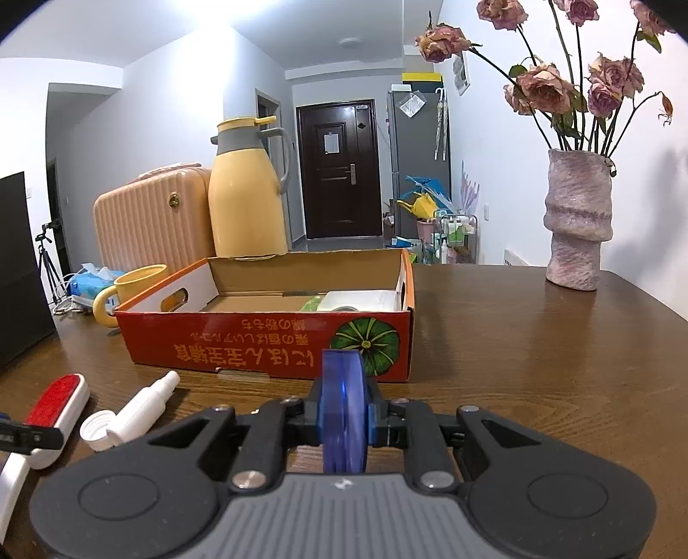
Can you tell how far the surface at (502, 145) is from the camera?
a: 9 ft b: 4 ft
b
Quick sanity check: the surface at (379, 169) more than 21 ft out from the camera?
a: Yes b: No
b
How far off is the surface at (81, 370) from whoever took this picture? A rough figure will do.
1 ft.
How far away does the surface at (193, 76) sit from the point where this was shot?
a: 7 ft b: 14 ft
a
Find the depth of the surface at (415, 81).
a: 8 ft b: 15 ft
a
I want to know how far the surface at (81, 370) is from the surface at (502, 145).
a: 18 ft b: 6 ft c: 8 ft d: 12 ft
b
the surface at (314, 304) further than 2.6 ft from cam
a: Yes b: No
b
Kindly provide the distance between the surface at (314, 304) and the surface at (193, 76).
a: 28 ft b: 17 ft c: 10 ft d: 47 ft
c
